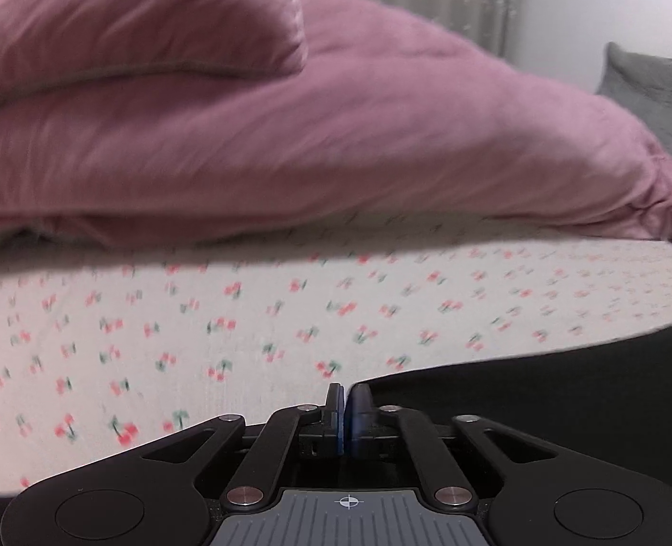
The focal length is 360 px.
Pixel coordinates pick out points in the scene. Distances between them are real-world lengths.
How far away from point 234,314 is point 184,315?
3.4cm

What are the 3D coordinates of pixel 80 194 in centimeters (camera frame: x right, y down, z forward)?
(-20.2, -6.7, 22.5)

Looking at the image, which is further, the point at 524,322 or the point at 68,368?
the point at 524,322

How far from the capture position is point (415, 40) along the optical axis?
357 mm

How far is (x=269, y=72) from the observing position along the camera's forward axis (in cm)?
25.2

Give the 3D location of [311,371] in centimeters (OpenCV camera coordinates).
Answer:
(-1.3, 5.2, 18.3)

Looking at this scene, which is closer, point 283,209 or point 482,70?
point 283,209

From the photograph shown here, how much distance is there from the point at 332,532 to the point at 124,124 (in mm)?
283

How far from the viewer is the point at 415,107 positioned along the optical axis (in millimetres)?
275

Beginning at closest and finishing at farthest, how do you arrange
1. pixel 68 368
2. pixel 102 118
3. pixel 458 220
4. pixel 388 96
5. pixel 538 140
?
pixel 68 368 → pixel 102 118 → pixel 388 96 → pixel 538 140 → pixel 458 220

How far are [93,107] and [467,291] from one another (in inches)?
13.01

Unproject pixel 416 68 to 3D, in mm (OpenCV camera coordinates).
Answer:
(75, -200, 299)

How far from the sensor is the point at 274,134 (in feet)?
0.81

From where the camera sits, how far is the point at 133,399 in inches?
6.02

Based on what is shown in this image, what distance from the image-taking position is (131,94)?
21.9cm

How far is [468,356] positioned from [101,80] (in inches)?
13.42

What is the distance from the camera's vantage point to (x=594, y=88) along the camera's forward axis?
1233 mm

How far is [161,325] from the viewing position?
0.20 meters

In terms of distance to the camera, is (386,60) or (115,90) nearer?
(115,90)

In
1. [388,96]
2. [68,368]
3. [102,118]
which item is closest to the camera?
[68,368]

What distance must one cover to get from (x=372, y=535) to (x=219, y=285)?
217mm

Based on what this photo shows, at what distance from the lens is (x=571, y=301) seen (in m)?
0.26

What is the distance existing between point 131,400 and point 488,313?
9.26 inches
